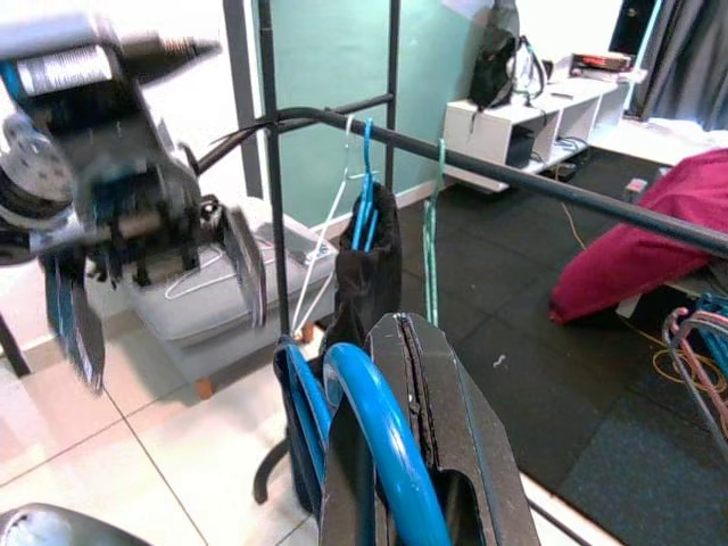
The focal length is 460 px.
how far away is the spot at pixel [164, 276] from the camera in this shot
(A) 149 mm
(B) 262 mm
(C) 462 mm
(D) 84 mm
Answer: B
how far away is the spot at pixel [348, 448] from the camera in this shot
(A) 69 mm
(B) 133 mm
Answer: A
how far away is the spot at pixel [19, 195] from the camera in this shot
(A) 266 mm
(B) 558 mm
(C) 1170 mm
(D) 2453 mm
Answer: A
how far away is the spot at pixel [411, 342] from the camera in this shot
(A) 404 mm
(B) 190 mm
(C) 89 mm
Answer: C
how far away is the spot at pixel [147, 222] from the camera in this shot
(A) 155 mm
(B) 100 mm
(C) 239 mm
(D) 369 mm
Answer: C
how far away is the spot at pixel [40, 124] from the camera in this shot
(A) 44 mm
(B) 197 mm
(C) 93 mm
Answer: B
